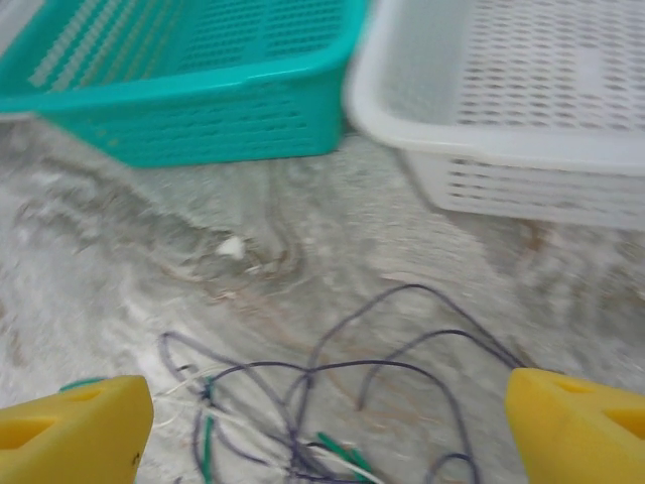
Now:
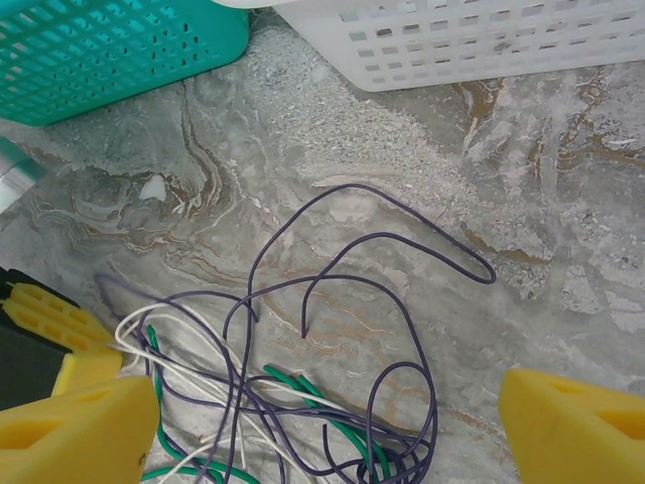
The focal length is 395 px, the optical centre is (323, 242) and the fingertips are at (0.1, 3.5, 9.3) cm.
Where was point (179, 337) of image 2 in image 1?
[236, 389]
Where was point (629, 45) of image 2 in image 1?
out of view
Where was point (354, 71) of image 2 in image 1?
[438, 192]
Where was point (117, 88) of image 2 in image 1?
[212, 152]
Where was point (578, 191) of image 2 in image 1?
[615, 331]
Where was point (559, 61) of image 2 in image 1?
[609, 222]
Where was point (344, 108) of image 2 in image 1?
[416, 216]
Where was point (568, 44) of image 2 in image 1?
[620, 214]
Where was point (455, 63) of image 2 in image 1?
[524, 205]
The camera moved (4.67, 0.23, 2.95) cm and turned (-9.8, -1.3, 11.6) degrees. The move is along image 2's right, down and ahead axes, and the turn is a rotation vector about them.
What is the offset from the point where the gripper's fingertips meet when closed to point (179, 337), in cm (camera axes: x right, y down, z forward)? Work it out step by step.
Match in image 1: (236, 389)
Lens distortion: small
Without the rotation = (236, 389) rotated by (9.8, 1.3, -11.6) degrees = (272, 329)
Shift in x = 272 - 179 = 93 px
Pixels from centre = 272 - 323 = -51 px
Depth = (focal length * move right - pixels from centre * move ahead) / shift = (395 * 4.67 - (-51) * 2.95) / 93 = (1844.65 - (-150.45)) / 93 = 1995.1 / 93 = 21.5 cm
Right of the camera = (x - centre x) * depth / focal length = (179 - 323) * 21.5 / 395 = -7.8 cm
Down from the camera = (y - centre y) * depth / focal length = (337 - 242) * 21.5 / 395 = 5.2 cm
Offset = (right, down, depth) - fingertips = (-7.8, 5.2, 21.5) - (0.1, 3.5, 9.3) = (-7.9, 1.7, 12.2) cm
If I closed now, would that point be between the fingertips? no
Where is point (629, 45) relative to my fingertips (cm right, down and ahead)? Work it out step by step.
Match in image 1: out of view, so can't triangulate
Estimated depth ≈ 16.5 cm
Right of the camera = (x - centre x) * depth / focal length = (629 - 323) * 16.5 / 395 = 12.8 cm
Down from the camera = (y - centre y) * depth / focal length = (45 - 242) * 16.5 / 395 = -8.2 cm
Offset = (right, down, depth) - fingertips = (12.8, -8.2, 16.5) - (0.1, 3.5, 9.3) = (12.7, -11.7, 7.2) cm
If I closed now, would that point be between the fingertips? no
